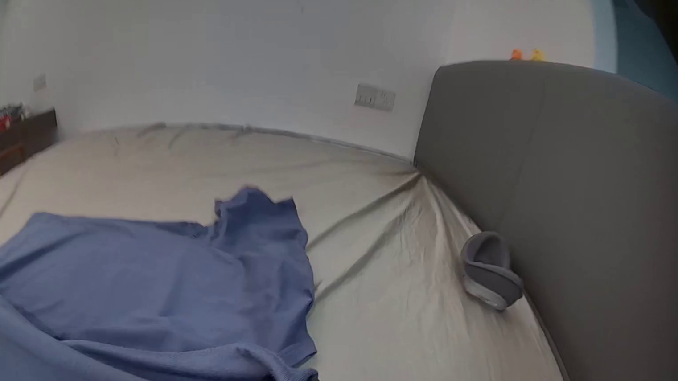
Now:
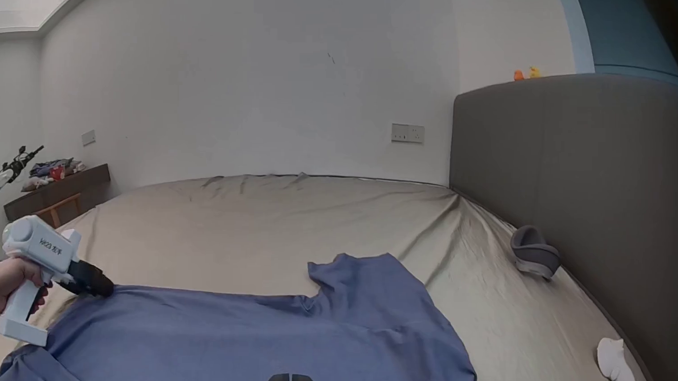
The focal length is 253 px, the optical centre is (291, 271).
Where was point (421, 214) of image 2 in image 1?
[360, 191]
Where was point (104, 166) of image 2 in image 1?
[52, 112]
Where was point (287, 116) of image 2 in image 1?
[240, 63]
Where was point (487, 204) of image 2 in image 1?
[450, 191]
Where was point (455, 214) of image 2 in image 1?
[405, 196]
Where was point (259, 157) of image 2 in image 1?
[204, 106]
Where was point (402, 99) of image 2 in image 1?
[375, 59]
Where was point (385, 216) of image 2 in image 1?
[313, 189]
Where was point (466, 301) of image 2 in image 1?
[365, 335]
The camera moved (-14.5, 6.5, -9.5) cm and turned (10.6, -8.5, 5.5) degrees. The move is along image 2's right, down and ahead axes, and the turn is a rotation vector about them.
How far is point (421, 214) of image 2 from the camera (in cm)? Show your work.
Same point in image 1: (360, 191)
Lens distortion: too large to triangulate
Estimated depth ~ 70.2 cm
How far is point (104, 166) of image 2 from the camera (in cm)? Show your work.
Same point in image 1: (52, 112)
Lens distortion: too large to triangulate
Estimated depth ~ 145.4 cm
